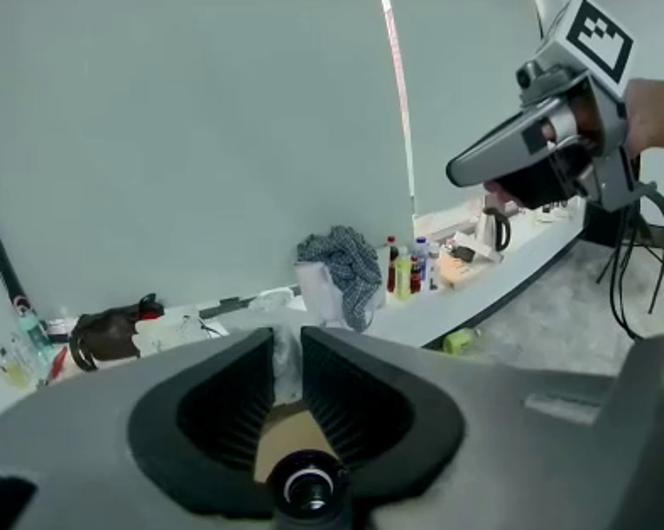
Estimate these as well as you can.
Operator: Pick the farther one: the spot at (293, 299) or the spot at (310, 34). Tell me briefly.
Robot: The spot at (293, 299) is farther.
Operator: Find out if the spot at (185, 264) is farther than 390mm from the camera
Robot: yes
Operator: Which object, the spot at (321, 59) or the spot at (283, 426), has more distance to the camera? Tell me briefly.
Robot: The spot at (283, 426) is more distant.
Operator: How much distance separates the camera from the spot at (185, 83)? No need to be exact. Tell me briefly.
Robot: Close to 577mm.
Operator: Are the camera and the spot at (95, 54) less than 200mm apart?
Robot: no
